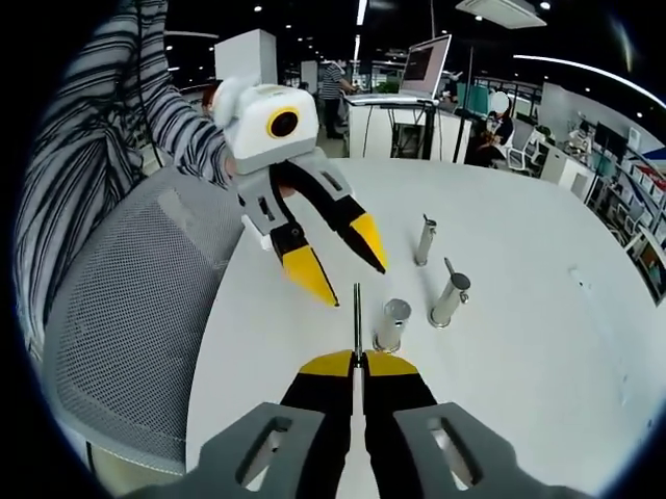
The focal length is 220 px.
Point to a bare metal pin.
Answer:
[392, 325]

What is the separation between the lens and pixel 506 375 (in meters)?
0.156

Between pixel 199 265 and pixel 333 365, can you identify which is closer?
pixel 333 365

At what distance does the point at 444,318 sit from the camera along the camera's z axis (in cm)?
19.7

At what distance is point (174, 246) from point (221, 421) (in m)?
0.217

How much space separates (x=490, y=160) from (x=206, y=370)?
260.7 centimetres

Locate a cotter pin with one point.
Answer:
(354, 317)

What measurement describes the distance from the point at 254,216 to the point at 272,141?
59 mm

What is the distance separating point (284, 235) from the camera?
0.153 meters

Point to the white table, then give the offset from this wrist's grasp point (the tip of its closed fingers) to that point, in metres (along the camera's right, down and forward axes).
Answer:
[520,355], offset (0.190, 0.050, 0.043)

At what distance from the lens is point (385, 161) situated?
540 mm

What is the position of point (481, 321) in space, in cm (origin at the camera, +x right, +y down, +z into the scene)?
(15.2, 7.6, 20.7)

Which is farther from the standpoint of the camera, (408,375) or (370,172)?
(370,172)

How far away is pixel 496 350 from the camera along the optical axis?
17.8 cm

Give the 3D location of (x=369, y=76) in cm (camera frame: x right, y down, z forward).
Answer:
(47.3, -359.2, 335.4)

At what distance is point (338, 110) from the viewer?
3.222 meters

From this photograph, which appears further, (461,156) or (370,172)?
(461,156)

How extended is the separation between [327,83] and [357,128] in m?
1.691

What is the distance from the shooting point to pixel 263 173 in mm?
167

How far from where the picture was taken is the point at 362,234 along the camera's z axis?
17.0cm
